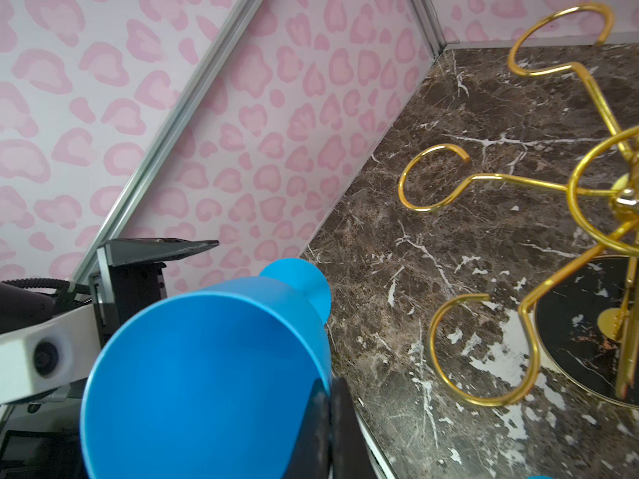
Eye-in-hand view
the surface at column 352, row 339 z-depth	0.530 m.
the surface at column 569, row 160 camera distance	0.395 m.
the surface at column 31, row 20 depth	0.406 m.
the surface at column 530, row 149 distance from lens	0.439 m.
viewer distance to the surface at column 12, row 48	0.410 m.
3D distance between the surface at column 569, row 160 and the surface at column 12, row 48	0.843 m.
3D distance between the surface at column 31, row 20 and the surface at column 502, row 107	0.777 m.
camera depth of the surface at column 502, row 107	0.501 m.
